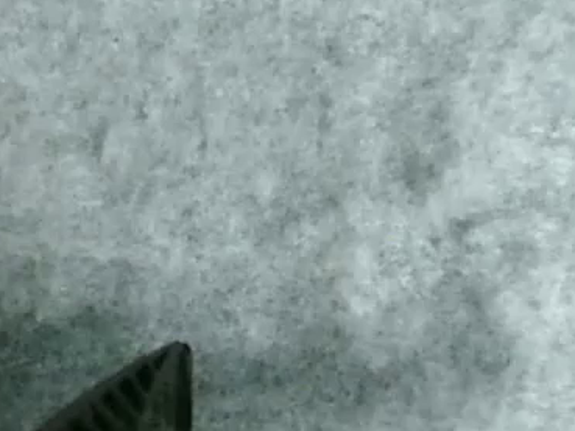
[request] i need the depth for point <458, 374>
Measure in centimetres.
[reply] Approx. 13.7 cm
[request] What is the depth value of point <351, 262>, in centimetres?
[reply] Approx. 13.8 cm
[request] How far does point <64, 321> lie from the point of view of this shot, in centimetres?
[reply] Approx. 13.0 cm
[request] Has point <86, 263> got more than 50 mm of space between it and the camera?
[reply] Yes
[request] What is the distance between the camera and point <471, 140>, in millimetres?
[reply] Approx. 146 mm
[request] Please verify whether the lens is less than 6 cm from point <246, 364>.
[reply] No
